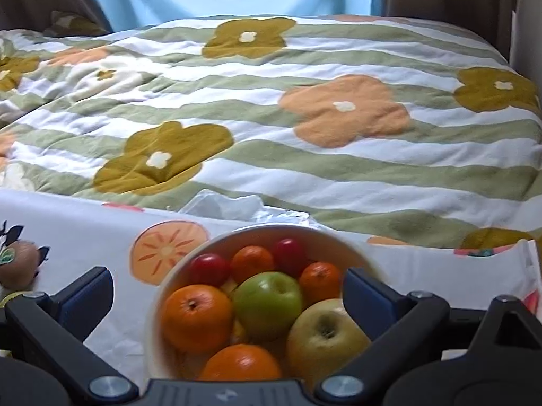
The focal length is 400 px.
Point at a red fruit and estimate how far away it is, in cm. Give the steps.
Location: (209, 270)
Edges: (189, 266), (230, 272)
Size in the image = √((230 − 189)² + (272 − 266)²) = 41 px
Actual size ≈ 3.6 cm
Depth = focal length × actual size ÷ size in the image = 400 × 3.6 ÷ 41 = 35.1 cm
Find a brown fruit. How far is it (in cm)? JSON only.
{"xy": [17, 263], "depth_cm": 37.2}
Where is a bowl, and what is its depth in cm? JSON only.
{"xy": [324, 246], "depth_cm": 33.1}
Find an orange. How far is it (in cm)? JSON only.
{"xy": [197, 317], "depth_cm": 28.1}
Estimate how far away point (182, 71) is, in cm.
109.3
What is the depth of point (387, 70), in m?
0.892
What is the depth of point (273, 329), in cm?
27.5
